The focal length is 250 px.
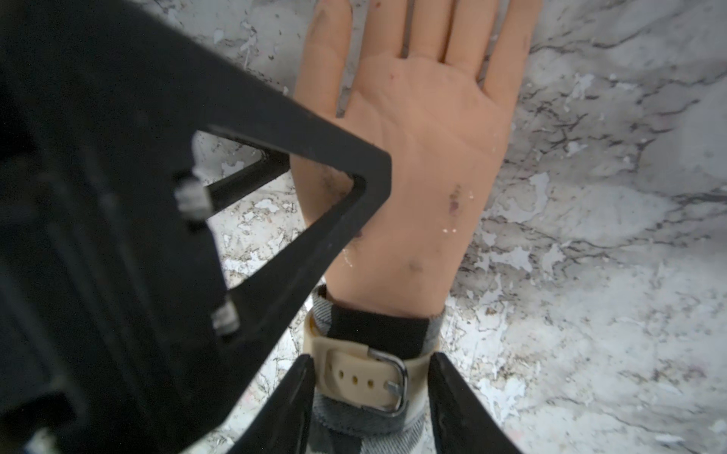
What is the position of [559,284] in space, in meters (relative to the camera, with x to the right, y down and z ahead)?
(0.097, 0.027, 0.127)

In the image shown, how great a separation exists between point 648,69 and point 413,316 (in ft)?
0.463

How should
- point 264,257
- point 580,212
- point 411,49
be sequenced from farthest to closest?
1. point 264,257
2. point 580,212
3. point 411,49

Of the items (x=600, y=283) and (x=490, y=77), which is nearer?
(x=490, y=77)

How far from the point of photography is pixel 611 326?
0.125 m

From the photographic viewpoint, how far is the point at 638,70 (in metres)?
0.110

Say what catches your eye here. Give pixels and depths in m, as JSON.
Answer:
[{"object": "marble table", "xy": [610, 294], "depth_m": 0.123}, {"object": "beige-strapped wristwatch", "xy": [356, 380], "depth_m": 0.090}]

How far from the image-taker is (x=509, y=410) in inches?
5.50

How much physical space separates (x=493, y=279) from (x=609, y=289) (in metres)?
0.053

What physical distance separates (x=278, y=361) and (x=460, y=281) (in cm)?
12.1

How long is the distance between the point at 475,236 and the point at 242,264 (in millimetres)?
135

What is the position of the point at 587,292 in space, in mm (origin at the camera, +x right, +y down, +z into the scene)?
(109, 31, 125)

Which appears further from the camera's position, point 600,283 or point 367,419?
point 600,283

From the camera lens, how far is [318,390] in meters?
0.092

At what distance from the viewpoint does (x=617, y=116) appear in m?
0.113

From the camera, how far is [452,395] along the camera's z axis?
7.4 centimetres

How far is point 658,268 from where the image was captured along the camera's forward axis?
0.118 meters

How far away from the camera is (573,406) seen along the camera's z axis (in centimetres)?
13.3
